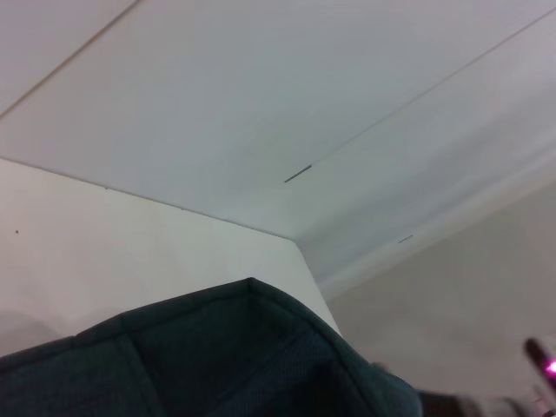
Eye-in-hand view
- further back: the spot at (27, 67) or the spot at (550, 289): the spot at (550, 289)
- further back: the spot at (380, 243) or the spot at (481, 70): the spot at (380, 243)
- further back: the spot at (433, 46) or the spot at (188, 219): the spot at (188, 219)
